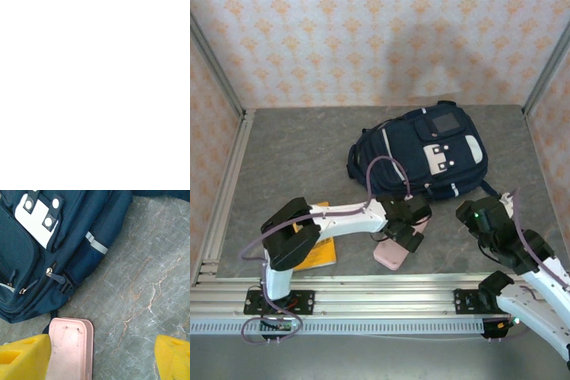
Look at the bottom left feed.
- forward reach from fingertips to the pink case at [71, 349]: 122 mm
- the pink case at [71, 349] lateral side vs the fingertips: Left
- lateral and vertical gripper move to the student bag at [34, 249]: Left by 119 mm, up by 9 mm
- gripper approach offset of the student bag at [34, 249]: 199 mm
- required vertical end effector shift to the pink case at [71, 349], wrist frame: Down by 146 mm
